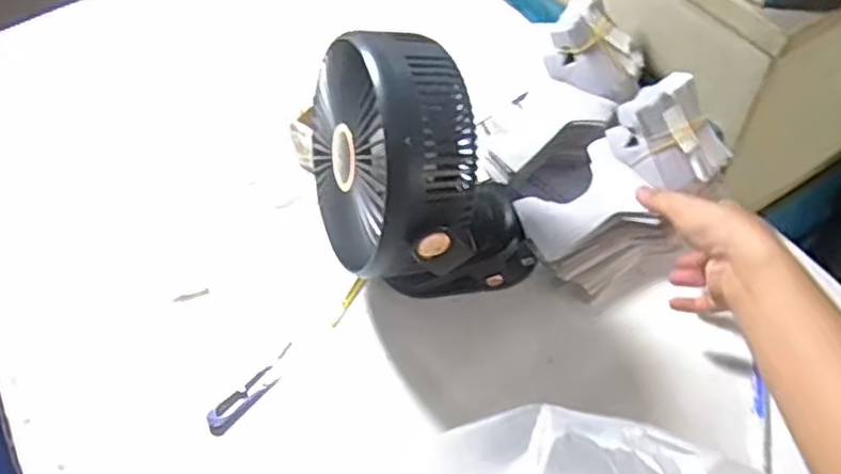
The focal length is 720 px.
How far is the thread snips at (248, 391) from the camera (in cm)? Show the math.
Edges: (208, 427), (295, 342)
Physical span ≈ 11.4 cm
Span in pixels = √((295 - 208)² + (427 - 342)²) = 122 px
Depth = focal length · physical span / span in pixels = 720 · 11.4 / 122 = 67.3 cm
